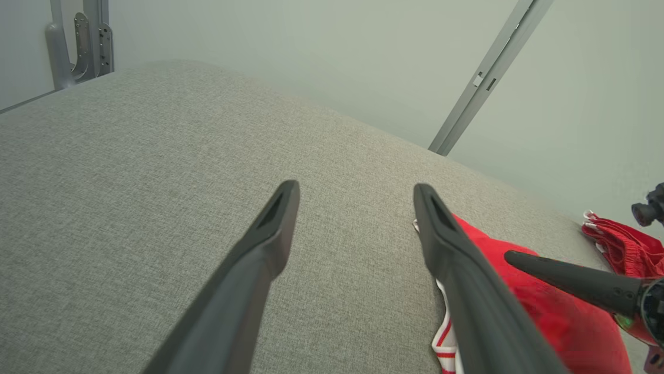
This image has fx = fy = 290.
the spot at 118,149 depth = 10.3 in
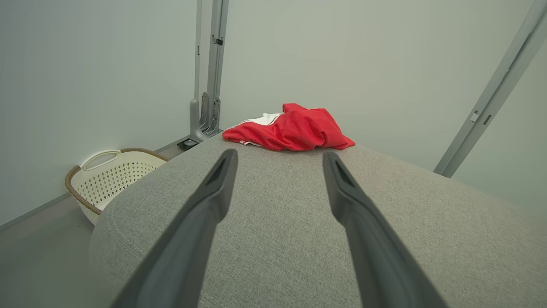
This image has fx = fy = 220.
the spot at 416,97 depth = 22.1 in
